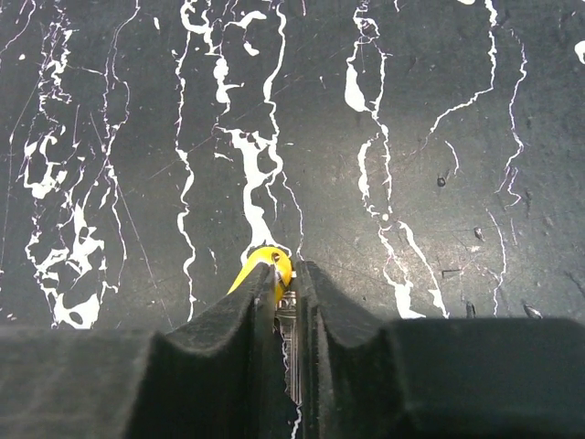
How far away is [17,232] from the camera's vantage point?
0.20m

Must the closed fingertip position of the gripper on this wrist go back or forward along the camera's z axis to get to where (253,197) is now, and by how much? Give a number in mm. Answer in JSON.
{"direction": "forward", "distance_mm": 22}

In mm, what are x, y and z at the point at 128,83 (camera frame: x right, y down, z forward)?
(-97, -82, 209)

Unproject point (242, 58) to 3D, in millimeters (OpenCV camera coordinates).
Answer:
(-27, -89, 193)

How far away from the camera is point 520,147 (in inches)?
5.79

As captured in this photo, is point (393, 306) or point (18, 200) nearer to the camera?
point (393, 306)

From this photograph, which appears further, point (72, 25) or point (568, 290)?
point (72, 25)

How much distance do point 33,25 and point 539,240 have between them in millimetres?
325

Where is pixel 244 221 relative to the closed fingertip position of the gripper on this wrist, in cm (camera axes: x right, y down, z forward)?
(-1.5, -1.7, 2.0)

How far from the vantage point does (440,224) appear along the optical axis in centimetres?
14.7

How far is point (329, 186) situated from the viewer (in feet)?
0.54

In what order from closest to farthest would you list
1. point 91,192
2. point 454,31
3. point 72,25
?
point 454,31, point 91,192, point 72,25

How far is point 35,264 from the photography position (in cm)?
19.3

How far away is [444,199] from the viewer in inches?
5.88

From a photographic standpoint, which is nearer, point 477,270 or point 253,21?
point 477,270

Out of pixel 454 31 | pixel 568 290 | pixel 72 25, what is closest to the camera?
pixel 568 290

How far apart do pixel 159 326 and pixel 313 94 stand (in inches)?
5.23

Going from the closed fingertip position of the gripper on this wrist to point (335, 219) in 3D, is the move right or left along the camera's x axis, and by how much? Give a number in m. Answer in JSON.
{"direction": "right", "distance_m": 0.027}

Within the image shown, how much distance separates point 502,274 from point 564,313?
0.02 m

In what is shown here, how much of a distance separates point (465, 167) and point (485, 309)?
0.06 meters

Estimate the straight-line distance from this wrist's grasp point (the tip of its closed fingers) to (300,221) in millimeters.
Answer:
24

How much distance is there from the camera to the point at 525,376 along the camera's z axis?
3.1 centimetres

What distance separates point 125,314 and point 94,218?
0.06 m

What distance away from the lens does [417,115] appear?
0.530 ft

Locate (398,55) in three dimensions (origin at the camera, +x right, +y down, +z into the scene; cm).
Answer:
(5.1, -8.0, 17.1)

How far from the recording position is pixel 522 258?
13.7 centimetres

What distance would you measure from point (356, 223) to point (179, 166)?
9.6 cm
